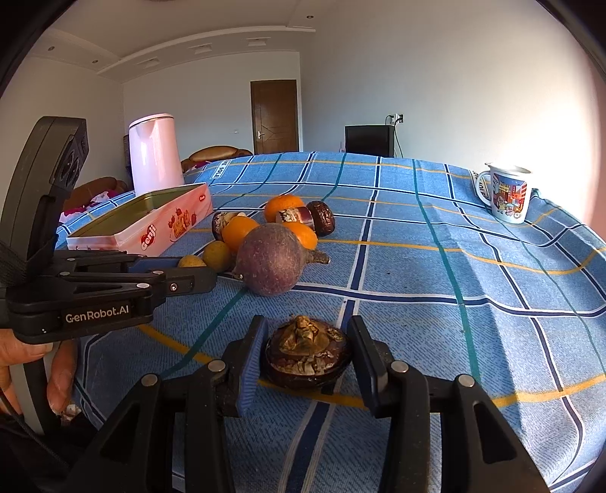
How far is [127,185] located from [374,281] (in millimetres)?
4462

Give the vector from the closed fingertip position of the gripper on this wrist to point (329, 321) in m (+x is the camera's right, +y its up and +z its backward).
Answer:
(0.013, 0.000, -0.009)

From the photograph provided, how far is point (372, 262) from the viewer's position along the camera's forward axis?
194 millimetres

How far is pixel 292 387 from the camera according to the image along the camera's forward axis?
8.7 centimetres

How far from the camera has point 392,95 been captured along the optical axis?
143.3cm

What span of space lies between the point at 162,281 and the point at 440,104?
5.377ft

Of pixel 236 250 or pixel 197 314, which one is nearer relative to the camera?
pixel 197 314

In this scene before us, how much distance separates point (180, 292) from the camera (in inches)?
5.05

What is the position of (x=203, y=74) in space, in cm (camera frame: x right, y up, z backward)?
(-188.1, 344.1, -293.0)

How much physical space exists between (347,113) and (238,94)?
2503 mm

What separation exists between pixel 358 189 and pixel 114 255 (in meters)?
0.39

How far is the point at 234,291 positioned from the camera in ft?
0.55

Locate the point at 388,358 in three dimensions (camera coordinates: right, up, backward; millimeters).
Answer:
(32, -37, -80)

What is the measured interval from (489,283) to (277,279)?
173mm

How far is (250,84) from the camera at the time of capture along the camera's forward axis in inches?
131.28

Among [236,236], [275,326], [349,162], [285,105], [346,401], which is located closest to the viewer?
[346,401]

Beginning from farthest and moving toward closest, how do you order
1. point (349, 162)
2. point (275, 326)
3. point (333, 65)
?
1. point (333, 65)
2. point (349, 162)
3. point (275, 326)

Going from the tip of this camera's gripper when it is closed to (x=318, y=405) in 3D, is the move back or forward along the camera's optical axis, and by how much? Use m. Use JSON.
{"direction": "back", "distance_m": 0.040}

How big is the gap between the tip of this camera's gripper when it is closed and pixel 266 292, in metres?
0.04

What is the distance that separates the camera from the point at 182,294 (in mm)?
130

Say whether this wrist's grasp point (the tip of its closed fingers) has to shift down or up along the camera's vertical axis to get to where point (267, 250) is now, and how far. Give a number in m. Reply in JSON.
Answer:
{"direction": "up", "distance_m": 0.043}

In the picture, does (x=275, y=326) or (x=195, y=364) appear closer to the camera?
(x=195, y=364)

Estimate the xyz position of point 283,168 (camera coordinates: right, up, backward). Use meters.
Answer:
(-0.050, 0.208, -0.493)

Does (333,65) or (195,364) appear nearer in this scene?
(195,364)

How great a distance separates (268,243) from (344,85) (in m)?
2.85

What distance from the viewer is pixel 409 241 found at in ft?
0.74

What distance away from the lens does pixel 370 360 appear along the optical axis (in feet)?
0.25
